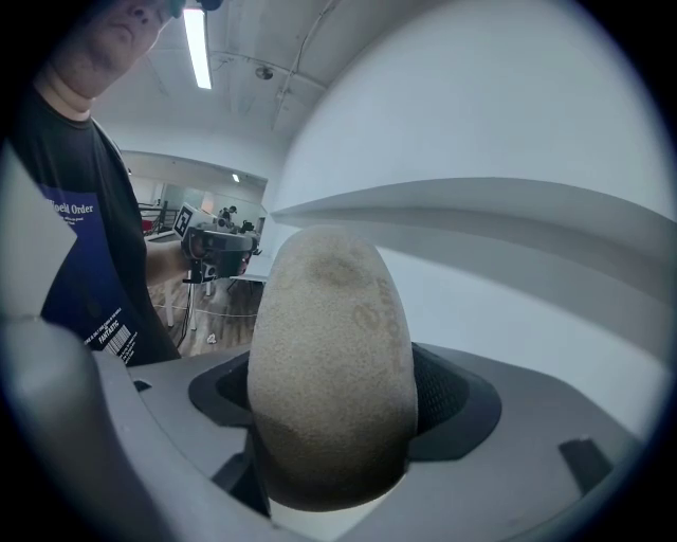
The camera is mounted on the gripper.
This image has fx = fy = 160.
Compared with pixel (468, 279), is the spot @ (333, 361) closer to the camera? yes
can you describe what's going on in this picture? a wide-angle camera looks out over a grey gripper with a speckled, beige-grey object between its dark jaws. a person in a dark printed t-shirt stands on the left holding a handheld device. behind them is a white-walled room with strip lights on the ceiling and some equipment further back.
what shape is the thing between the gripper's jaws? it's a rounded, elongated oval, a bit like an egg.
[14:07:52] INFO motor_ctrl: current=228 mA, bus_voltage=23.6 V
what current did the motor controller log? it logged a current of 228 mA.
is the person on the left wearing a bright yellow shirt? no, their shirt is black with a blue print on it.
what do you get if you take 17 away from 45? 45 minus 17 is 28.
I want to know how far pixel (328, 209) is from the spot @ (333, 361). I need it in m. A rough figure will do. 1.08 m
